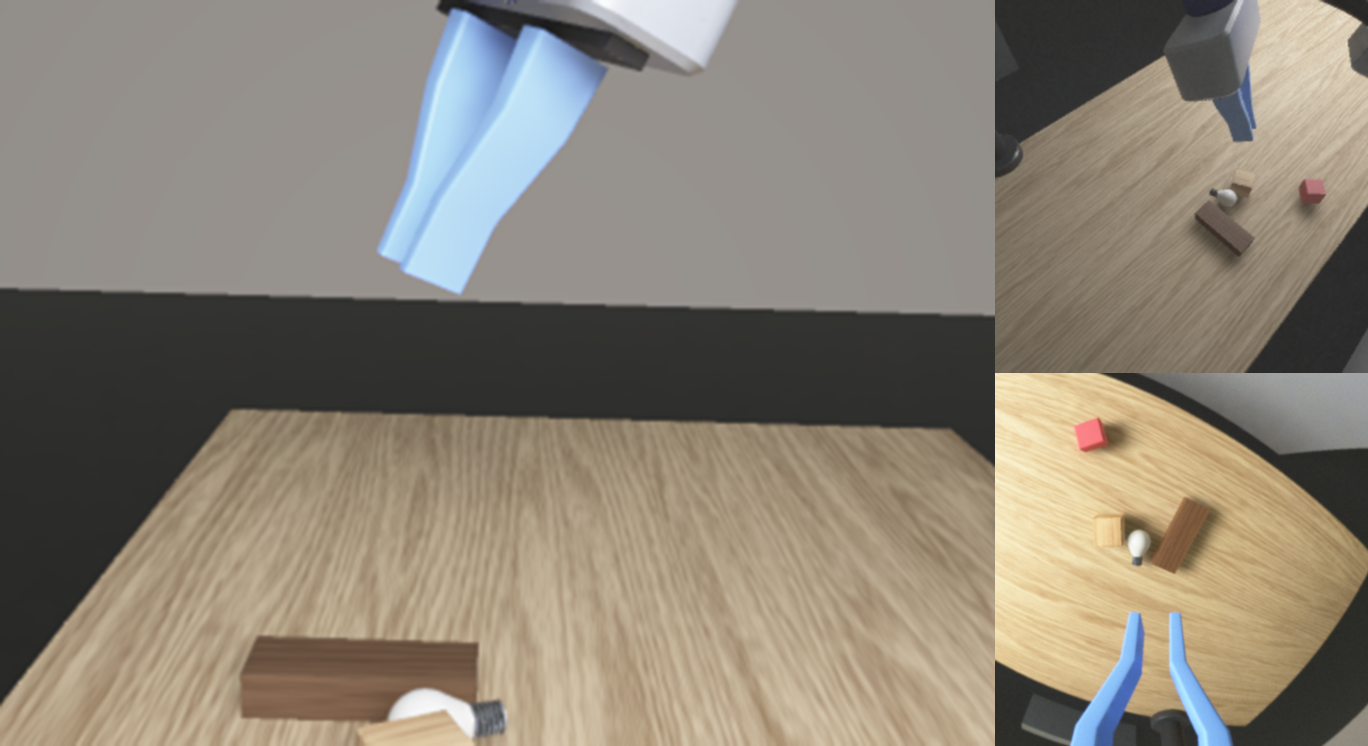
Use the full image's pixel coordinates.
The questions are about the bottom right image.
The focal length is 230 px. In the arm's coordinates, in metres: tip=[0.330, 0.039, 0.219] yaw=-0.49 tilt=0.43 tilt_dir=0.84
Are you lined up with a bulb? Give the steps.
Bulb: at (1138, 546)
Going straight down, the gripper lands at: (1150, 543)
Offset right in the image: about -0.015 m
Offset up in the image: about -0.001 m
Image right, in the arm's axes = (cos(yaw), sin(yaw)) = (cos(-0.49), sin(-0.49)) = (0.882, -0.471)
Image up, in the arm's axes = (-sin(yaw), cos(yaw)) = (0.471, 0.882)
Move = offset right * image right + offset up * image up = -0.015 * (0.882, -0.471) + (-0.001) * (0.471, 0.882) = (-0.014, 0.006) m
New position = tip + move = (0.330, 0.039) + (-0.014, 0.006) = (0.316, 0.045) m
Length of the move = sqrt((-0.014)^2 + 0.006^2) = 0.015 m
Lined up (within 0.02 m)? 0.015 < 0.02, so yes
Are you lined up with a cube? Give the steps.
Cube: at (1090, 434)
Going straight down, the gripper lands at: (1150, 543)
Offset right in the image: about -0.068 m
Offset up in the image: about 0.135 m
Image right, in the arm's axes = (cos(yaw), sin(yaw)) = (cos(-0.49), sin(-0.49)) = (0.882, -0.471)
Image up, in the arm's axes = (-sin(yaw), cos(yaw)) = (0.471, 0.882)
Move = offset right * image right + offset up * image up = -0.068 * (0.882, -0.471) + 0.135 * (0.471, 0.882) = (0.004, 0.151) m
New position = tip + move = (0.330, 0.039) + (0.004, 0.151) = (0.334, 0.190) m
Length of the move = sqrt(0.004^2 + 0.151^2) = 0.151 m
Lined up (within 0.02 m)? 0.151 >= 0.02, so no
